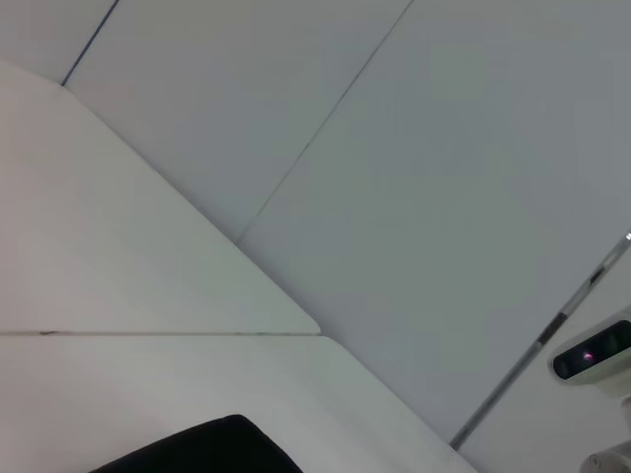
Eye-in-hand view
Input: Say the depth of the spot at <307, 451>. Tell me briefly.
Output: The spot at <307, 451> is at a depth of 23.2 inches.
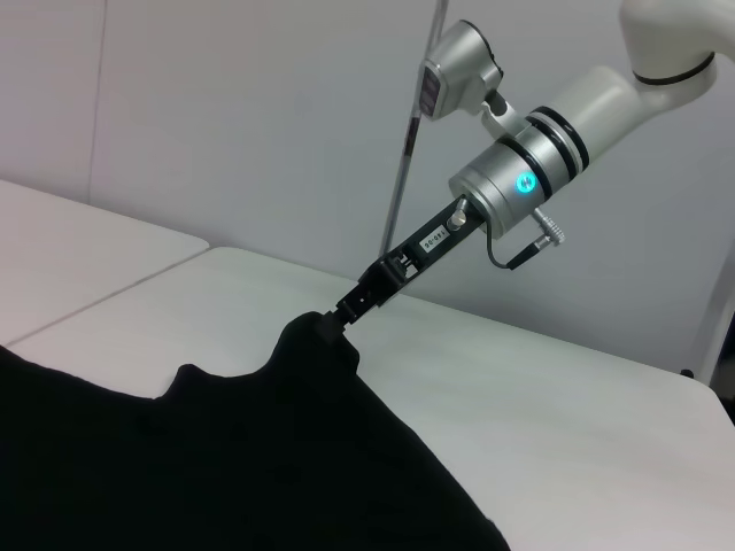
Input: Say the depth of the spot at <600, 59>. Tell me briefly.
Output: The spot at <600, 59> is at a depth of 28.2 inches.
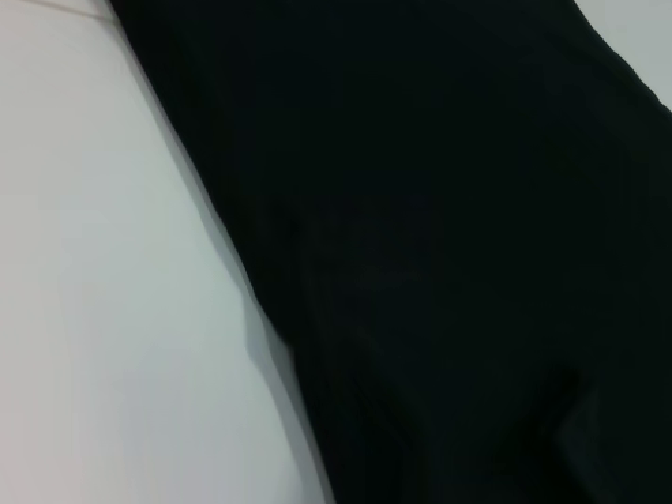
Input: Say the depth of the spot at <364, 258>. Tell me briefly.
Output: The spot at <364, 258> is at a depth of 13.5 inches.
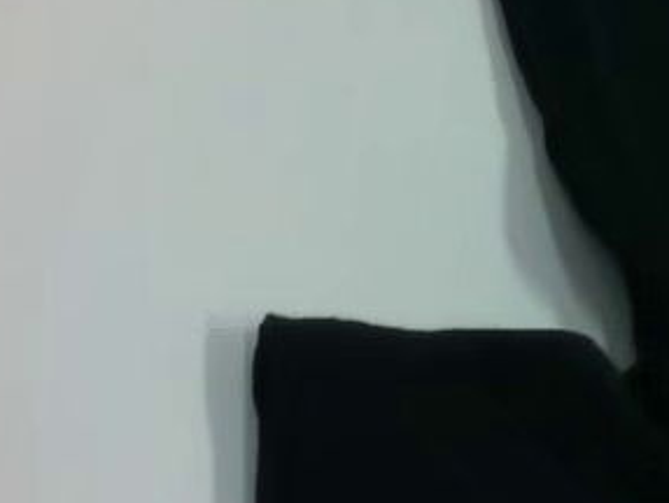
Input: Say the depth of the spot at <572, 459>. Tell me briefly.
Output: The spot at <572, 459> is at a depth of 10.2 inches.
